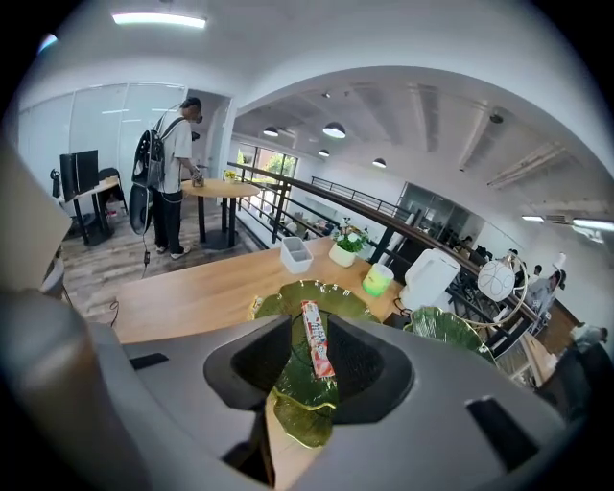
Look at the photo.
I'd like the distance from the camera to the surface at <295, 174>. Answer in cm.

589.0 centimetres or so.

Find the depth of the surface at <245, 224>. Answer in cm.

Its depth is about 238.2 centimetres.

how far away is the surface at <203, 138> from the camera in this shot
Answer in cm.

Depth: 298.2 centimetres.

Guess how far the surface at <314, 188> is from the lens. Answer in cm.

Approximately 135.8 centimetres.

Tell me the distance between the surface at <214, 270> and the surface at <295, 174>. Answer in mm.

I'd say 6306 millimetres.

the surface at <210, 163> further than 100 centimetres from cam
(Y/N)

Y

